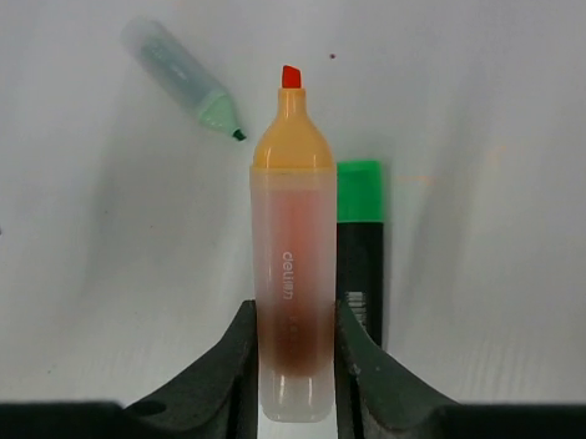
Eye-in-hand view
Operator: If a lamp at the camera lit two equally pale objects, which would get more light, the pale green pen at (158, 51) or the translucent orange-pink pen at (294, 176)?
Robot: The translucent orange-pink pen.
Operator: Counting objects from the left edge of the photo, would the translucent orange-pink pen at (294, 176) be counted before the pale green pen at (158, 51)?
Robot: No.
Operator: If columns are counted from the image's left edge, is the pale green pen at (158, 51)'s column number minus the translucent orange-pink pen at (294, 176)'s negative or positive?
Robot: Negative.
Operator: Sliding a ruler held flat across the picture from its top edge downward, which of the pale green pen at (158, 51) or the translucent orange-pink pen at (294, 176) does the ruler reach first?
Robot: The pale green pen.
